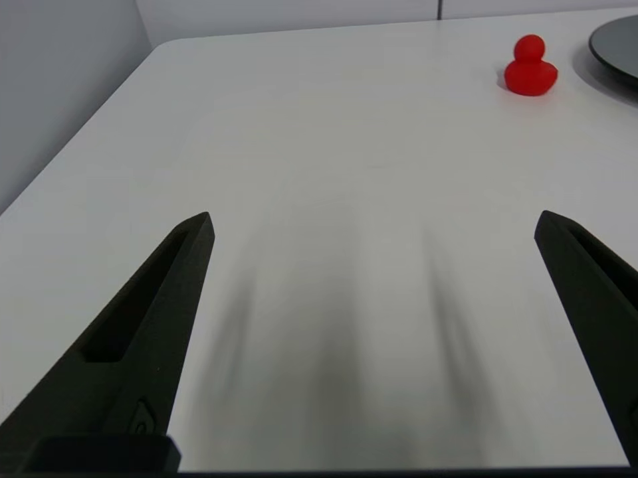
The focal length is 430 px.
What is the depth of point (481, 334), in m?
0.207
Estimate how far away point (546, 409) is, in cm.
17.9
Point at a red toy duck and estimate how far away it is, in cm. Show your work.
Location: (529, 74)
Edge pixels: (515, 59), (557, 77)
Size in the image = sqrt((557 - 515)^2 + (77 - 59)^2) = 46 px
Actual size ≈ 3.9 cm
Distance from the camera = focal length * actual size / size in the image = 430 * 3.9 / 46 = 36.5 cm
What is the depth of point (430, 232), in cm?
26.4
